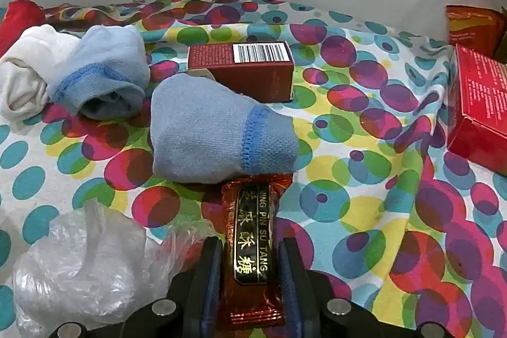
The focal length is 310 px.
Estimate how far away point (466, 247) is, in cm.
12.7
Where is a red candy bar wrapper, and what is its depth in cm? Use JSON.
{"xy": [250, 297], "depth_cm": 10.7}
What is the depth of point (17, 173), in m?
0.155
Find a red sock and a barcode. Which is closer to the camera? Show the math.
Red sock: at (24, 14), depth ≈ 20.1 cm
Barcode: at (245, 53), depth ≈ 17.7 cm
Compare the depths: 17.7 < 20.1
Closer: barcode
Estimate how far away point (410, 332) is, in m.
0.069
